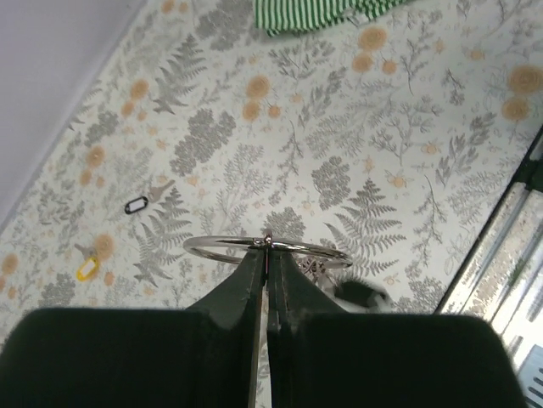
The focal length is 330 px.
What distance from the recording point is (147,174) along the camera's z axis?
553mm

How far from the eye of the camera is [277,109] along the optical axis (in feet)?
1.641

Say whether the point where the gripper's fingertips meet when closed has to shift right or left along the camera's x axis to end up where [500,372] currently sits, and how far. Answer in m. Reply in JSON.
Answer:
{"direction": "right", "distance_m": 0.025}

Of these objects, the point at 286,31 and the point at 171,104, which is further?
the point at 171,104

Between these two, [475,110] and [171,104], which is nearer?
[475,110]

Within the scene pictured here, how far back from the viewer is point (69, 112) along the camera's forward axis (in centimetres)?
65.1

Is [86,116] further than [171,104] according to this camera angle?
Yes

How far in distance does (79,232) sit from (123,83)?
287 mm

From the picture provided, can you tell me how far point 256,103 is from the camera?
51.4 cm

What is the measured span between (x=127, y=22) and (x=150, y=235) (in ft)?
1.469

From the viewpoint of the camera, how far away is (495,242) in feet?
1.226

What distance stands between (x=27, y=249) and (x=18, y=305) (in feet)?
0.328

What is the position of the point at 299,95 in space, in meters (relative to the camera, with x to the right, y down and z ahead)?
(0.040, -0.169, 0.494)

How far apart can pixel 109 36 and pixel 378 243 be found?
0.649m

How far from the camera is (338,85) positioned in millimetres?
477

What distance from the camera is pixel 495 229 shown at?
0.376 m

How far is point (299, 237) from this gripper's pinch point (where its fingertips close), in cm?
30.1

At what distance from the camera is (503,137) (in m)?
0.394

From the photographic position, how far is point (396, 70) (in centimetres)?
45.5

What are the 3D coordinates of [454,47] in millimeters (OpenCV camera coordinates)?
(242, -216, 436)

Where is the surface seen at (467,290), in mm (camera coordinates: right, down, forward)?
(221, 93, 372)

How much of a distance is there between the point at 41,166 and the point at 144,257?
326 mm

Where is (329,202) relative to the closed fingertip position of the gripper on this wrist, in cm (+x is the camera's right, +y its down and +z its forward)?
(7.9, -2.6, 29.5)

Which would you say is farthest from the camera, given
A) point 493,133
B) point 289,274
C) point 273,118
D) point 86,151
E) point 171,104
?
point 86,151

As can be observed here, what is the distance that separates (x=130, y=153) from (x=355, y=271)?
1.400 feet

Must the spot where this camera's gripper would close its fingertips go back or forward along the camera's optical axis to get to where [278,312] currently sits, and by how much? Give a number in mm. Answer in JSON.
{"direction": "back", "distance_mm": 74}

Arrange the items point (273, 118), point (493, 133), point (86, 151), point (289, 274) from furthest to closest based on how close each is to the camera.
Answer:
1. point (86, 151)
2. point (273, 118)
3. point (493, 133)
4. point (289, 274)
